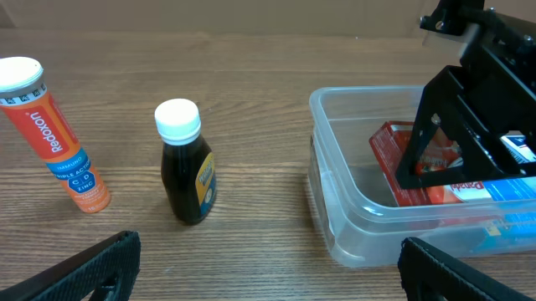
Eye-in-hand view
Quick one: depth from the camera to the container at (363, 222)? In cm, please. Estimated at 16.5 centimeters.
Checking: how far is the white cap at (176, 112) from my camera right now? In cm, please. I'd say 18.5 centimeters.
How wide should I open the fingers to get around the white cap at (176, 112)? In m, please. Roughly 0.028 meters.
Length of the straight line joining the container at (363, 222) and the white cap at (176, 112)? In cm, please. It comes to 14.1 centimeters.
